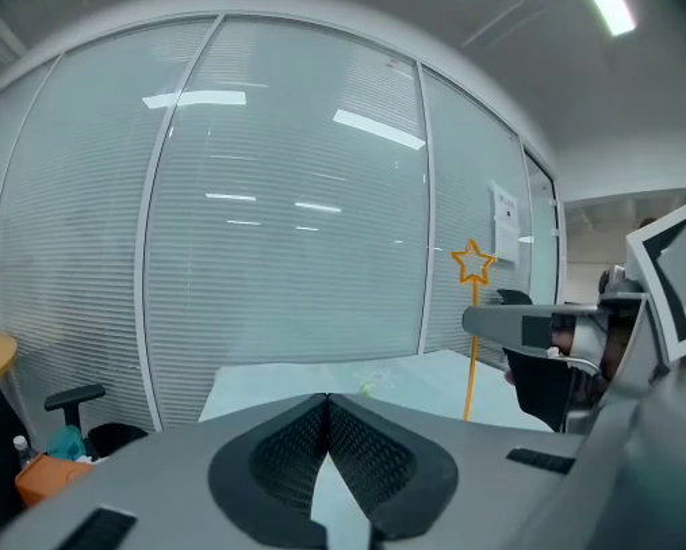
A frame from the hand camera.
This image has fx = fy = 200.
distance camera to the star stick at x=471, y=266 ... 0.997 m
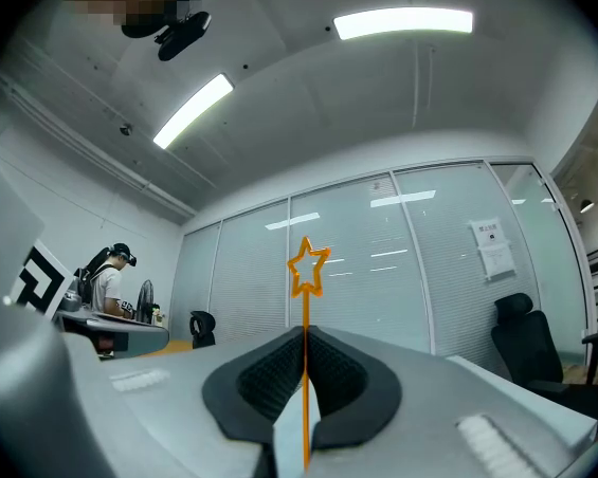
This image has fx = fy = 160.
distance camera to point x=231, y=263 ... 1.846 m
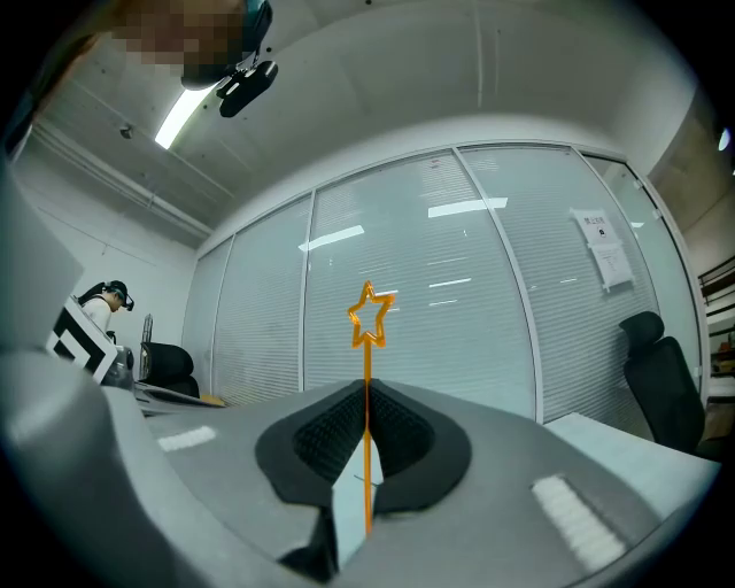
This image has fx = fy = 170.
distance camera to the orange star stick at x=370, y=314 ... 0.830 m
